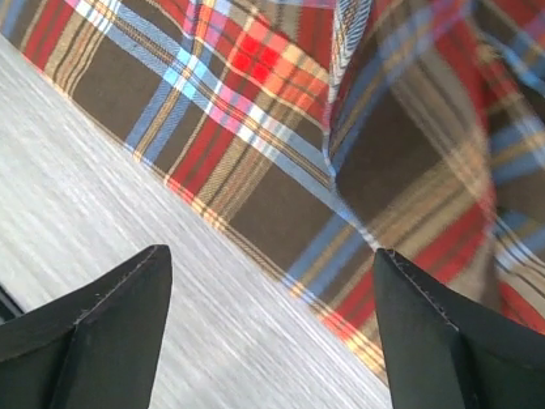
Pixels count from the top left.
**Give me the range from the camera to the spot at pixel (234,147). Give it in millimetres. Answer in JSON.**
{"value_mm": 263}

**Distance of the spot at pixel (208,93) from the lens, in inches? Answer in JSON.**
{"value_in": 10.2}

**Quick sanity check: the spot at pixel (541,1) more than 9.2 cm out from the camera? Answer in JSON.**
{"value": true}

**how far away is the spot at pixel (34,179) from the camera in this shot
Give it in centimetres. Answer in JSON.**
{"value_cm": 34.1}

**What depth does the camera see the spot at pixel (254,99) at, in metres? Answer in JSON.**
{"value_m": 0.251}

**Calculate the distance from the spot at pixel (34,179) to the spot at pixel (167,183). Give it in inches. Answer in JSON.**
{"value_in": 4.6}

